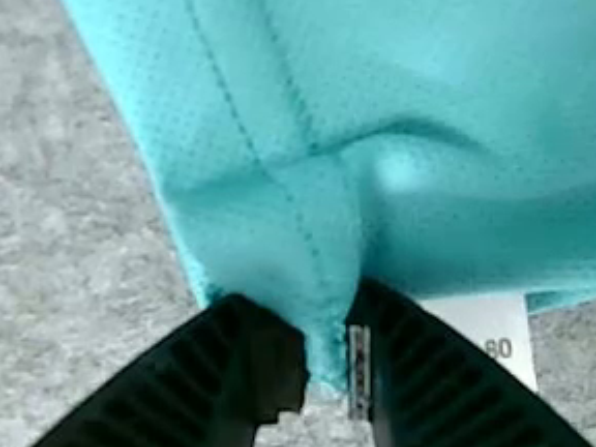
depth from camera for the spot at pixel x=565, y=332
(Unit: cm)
approximately 15.4 cm
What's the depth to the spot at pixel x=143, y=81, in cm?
approximately 11.2 cm
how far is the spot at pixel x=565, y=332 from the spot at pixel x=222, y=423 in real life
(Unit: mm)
approximately 73 mm
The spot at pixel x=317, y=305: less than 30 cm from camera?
yes
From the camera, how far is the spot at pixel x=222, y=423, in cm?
approximately 10.3 cm
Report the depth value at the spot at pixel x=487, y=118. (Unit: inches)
approximately 4.6 in
